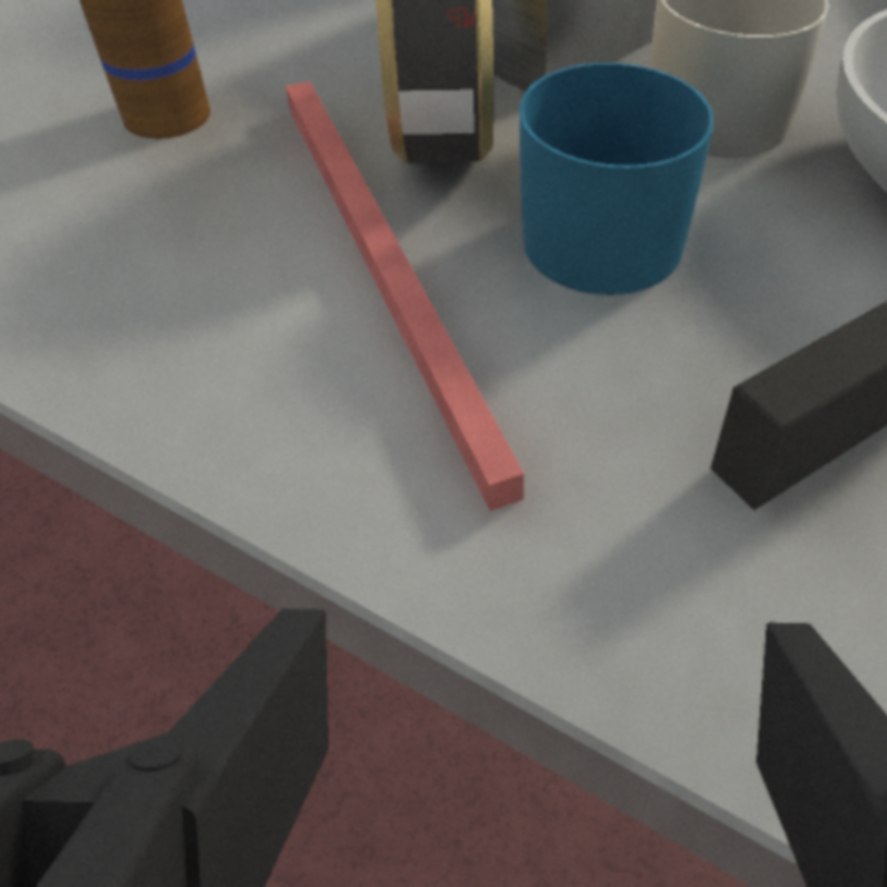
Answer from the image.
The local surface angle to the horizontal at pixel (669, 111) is 89 degrees.
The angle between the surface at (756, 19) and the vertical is 2 degrees.
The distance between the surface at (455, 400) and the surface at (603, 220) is 7.2 cm.
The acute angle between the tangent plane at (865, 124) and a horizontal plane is 85 degrees.
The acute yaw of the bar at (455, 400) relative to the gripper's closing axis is 64 degrees.
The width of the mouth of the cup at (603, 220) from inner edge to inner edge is 5.6 cm.
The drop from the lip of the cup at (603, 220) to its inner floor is 4.6 cm.
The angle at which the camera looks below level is 50 degrees.
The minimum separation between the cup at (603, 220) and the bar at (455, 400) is 4.0 cm.
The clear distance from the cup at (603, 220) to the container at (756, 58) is 3.5 cm.
